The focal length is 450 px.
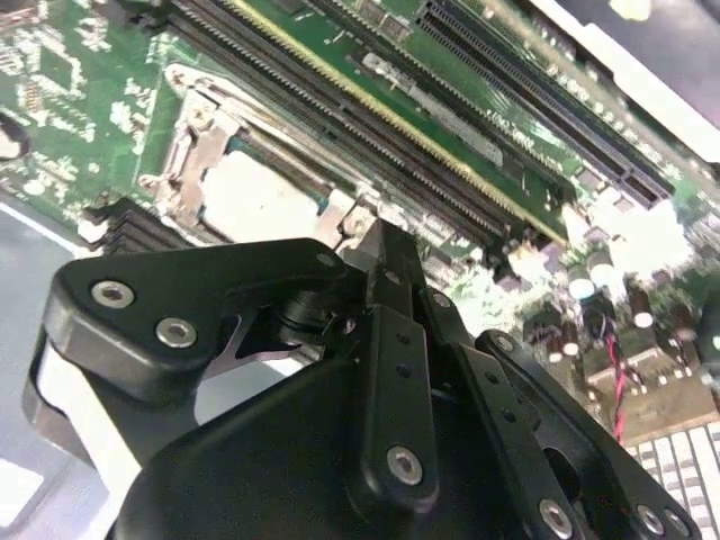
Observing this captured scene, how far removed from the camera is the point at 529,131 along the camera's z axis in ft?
0.454

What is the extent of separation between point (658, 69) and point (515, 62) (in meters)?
0.067

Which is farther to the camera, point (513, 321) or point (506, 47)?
point (513, 321)

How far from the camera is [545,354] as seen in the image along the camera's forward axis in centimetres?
19.0

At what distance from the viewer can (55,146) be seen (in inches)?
7.72

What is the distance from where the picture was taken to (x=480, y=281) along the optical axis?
0.600ft

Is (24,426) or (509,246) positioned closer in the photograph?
(509,246)

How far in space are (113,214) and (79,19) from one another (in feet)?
0.256

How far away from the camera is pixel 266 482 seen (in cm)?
6.1

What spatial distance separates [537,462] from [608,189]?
101mm

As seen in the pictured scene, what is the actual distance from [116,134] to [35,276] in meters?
0.087

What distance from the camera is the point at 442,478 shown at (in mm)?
74

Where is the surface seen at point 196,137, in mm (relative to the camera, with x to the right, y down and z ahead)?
(-61, -49, 168)

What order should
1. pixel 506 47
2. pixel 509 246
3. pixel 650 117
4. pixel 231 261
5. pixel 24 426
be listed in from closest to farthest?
pixel 650 117 < pixel 231 261 < pixel 506 47 < pixel 509 246 < pixel 24 426

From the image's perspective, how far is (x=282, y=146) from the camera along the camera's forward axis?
0.530 ft

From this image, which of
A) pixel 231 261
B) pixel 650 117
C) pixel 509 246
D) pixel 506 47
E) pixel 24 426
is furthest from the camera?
pixel 24 426

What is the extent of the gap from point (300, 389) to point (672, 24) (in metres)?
0.076

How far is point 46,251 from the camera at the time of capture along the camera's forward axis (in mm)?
221

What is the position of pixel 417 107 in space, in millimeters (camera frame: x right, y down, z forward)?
(16, -43, 120)

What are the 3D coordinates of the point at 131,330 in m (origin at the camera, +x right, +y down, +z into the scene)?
(-0.036, 0.010, 0.069)

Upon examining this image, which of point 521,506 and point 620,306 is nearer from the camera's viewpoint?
point 521,506

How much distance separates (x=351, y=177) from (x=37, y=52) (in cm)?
12.8

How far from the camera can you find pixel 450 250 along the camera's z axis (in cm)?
17.6
